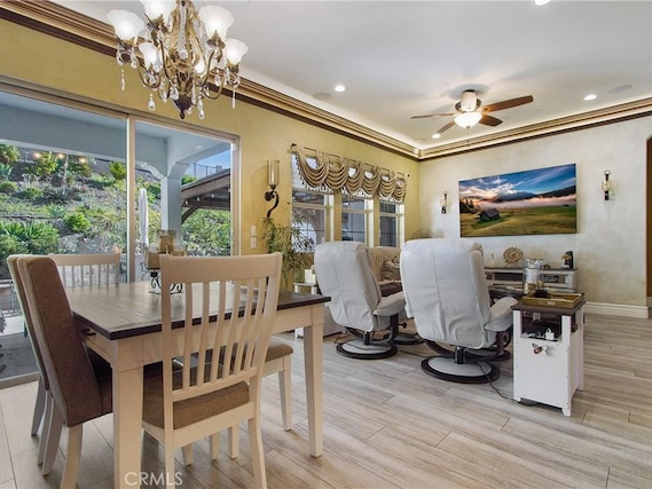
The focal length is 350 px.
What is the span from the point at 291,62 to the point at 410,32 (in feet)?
4.19

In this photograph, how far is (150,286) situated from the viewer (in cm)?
226

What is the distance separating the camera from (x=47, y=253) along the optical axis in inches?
116

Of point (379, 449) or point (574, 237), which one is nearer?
point (379, 449)

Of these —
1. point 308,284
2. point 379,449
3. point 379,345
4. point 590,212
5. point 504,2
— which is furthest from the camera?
point 590,212

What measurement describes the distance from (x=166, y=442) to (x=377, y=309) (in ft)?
7.17

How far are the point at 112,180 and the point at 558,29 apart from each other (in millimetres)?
4348

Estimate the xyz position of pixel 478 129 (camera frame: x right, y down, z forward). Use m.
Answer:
(2.68, -2.01, 6.17)

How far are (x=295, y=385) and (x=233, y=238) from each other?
2092mm

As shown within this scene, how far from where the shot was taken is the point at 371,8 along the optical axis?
9.56ft

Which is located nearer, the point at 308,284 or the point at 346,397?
the point at 346,397

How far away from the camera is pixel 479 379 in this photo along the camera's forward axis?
2.73 m

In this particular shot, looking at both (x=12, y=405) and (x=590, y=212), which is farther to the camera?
(x=590, y=212)

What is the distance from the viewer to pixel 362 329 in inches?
129

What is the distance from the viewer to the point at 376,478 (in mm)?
1643

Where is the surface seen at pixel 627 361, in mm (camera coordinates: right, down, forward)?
(2742, 1063, 3191)

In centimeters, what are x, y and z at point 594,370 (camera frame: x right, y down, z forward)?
(227, 107, 298)

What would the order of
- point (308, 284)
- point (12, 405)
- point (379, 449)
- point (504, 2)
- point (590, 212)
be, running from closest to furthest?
point (379, 449) → point (12, 405) → point (504, 2) → point (308, 284) → point (590, 212)

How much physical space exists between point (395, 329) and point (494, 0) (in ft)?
9.49

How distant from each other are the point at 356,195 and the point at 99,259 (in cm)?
419

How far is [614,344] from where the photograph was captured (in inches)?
147

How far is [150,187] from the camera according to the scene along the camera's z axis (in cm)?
355

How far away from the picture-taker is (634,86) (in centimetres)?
446
